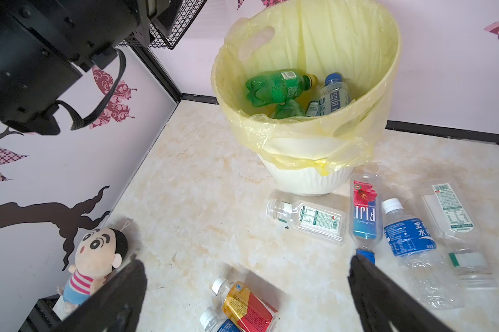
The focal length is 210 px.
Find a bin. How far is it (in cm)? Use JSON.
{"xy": [322, 33], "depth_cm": 39.9}
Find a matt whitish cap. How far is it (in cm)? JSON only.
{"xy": [391, 205], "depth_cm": 39.5}
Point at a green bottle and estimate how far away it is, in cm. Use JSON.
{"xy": [277, 86], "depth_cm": 42.1}
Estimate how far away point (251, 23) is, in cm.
38.6
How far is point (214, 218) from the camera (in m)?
0.54
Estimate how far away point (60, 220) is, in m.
0.61
